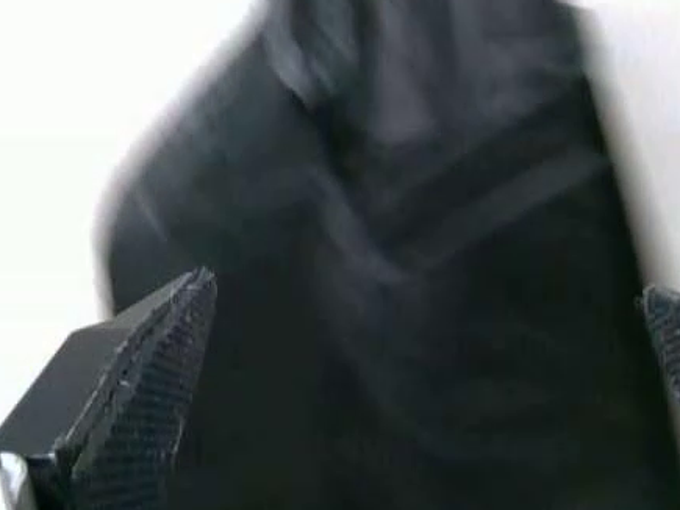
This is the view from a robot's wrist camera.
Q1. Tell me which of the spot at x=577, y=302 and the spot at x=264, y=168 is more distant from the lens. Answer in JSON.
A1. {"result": "spot at x=264, y=168"}

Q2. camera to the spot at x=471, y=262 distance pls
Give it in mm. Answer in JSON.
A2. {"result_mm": 286}

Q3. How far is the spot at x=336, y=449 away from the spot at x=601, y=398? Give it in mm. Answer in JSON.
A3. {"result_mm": 156}

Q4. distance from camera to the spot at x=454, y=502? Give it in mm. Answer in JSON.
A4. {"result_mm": 290}

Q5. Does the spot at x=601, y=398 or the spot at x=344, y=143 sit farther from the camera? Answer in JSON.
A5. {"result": "spot at x=344, y=143"}

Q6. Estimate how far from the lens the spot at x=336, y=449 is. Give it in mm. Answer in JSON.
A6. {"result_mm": 319}

